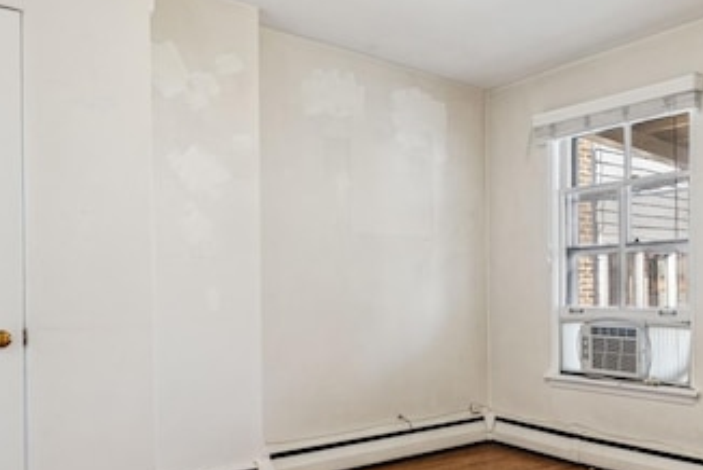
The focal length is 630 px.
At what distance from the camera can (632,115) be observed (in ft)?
12.7

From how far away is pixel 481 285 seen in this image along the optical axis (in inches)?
193

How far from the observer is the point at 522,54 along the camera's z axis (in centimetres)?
428

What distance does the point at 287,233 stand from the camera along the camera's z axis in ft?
13.2

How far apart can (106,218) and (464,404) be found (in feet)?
10.0

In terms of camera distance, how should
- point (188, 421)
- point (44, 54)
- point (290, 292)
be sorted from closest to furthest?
point (44, 54) < point (188, 421) < point (290, 292)

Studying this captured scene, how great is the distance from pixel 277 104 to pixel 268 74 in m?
0.18

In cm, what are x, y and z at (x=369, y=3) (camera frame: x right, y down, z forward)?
(12, -125, 363)

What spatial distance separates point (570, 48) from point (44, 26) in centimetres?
302

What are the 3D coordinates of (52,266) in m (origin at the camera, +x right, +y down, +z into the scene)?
(-1.13, 0.14, 2.57)

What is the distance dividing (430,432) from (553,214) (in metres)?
1.81

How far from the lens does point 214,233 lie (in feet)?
11.5

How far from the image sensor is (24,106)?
2.58 m

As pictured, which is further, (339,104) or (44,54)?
(339,104)

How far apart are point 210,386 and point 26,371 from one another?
3.61 ft

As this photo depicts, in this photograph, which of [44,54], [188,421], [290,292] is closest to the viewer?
[44,54]

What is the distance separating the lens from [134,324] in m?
2.71

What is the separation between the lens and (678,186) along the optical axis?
371 cm

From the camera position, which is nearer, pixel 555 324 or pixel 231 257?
pixel 231 257

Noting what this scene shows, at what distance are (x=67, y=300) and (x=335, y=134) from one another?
2140 millimetres

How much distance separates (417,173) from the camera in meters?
4.60

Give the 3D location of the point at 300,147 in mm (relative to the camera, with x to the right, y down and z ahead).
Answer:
(-295, -531, 4110)
